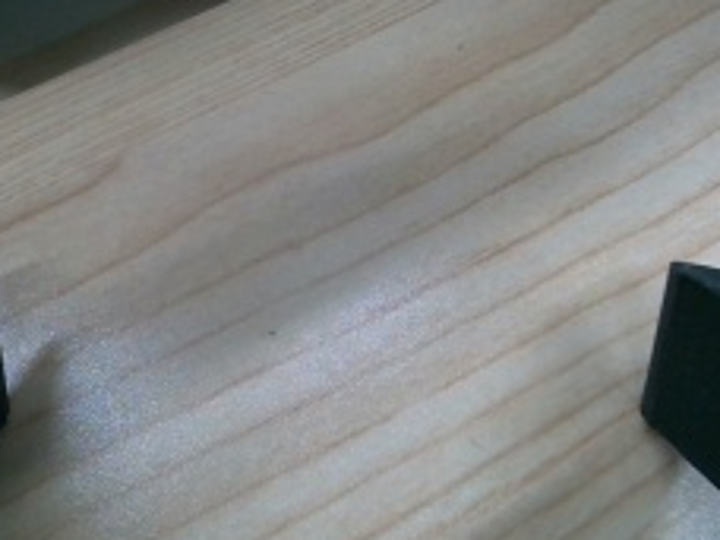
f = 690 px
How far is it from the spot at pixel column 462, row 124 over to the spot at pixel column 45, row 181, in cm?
7.9 cm
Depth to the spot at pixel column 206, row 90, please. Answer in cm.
13.0 cm
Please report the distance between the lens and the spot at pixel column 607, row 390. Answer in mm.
114 mm
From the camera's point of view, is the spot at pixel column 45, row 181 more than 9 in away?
No
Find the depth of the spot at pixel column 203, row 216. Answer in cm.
11.8 cm
